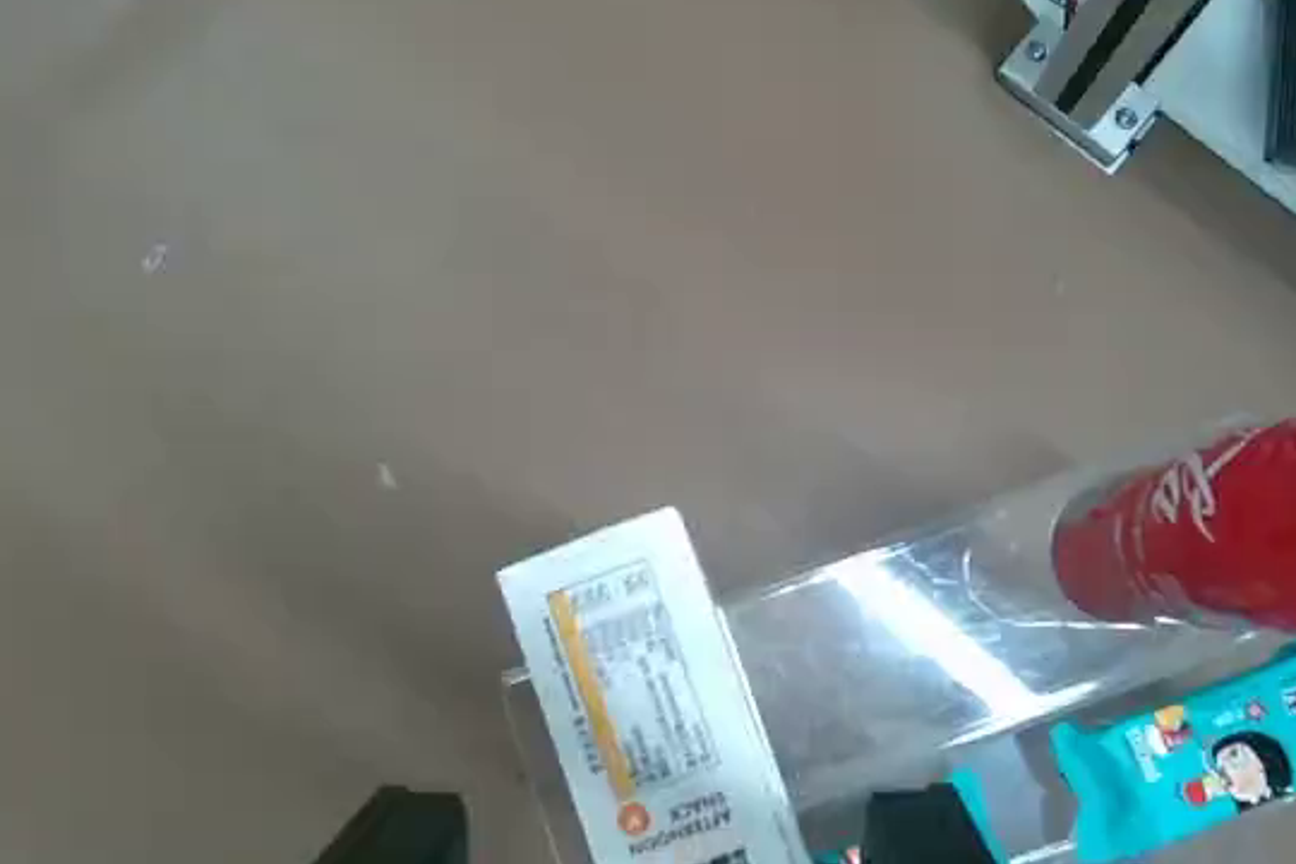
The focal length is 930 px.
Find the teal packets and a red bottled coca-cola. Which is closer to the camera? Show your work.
Teal packets: pixel (1222, 752), depth ~ 34.3 cm
Red bottled coca-cola: pixel (1263, 529), depth ~ 20.3 cm
Depths: 20.3 < 34.3
Closer to the camera: red bottled coca-cola
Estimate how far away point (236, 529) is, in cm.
47.7
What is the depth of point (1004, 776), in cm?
43.7
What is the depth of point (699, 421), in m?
0.483
